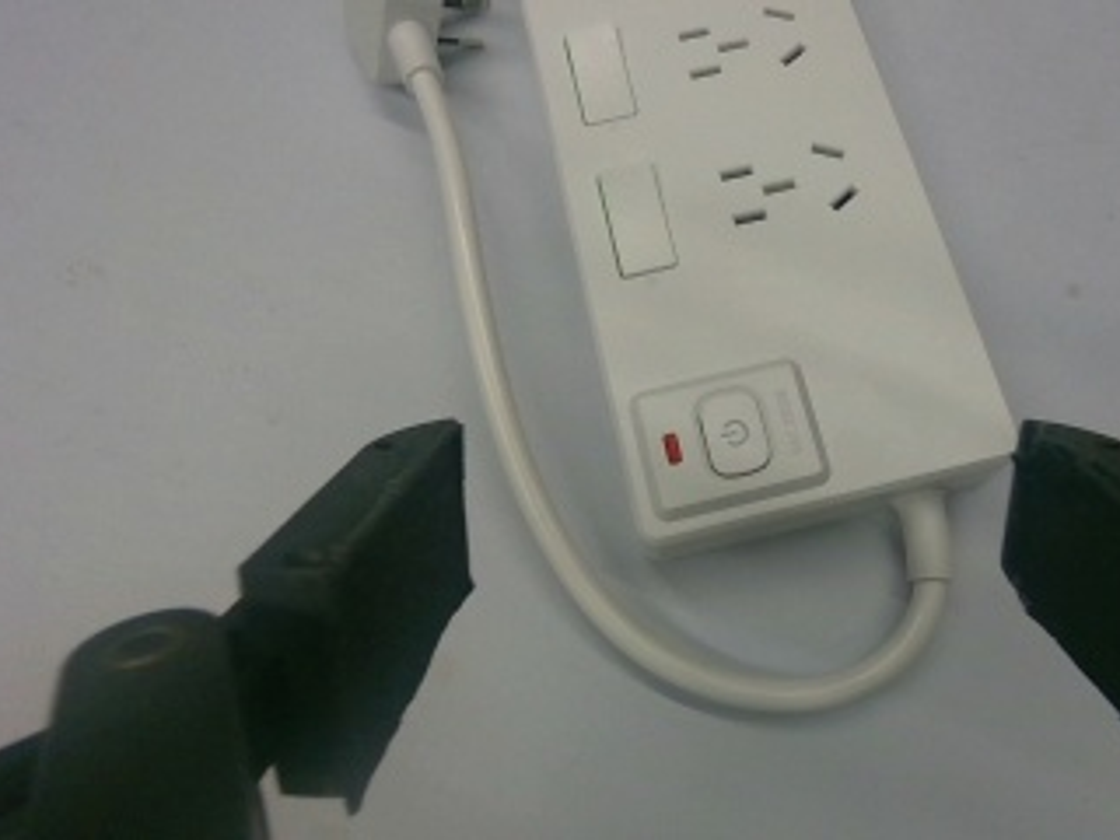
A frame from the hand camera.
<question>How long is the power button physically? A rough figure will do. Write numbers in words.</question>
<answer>Two centimetres.</answer>
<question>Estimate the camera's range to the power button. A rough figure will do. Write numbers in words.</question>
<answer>Sixteen centimetres.</answer>
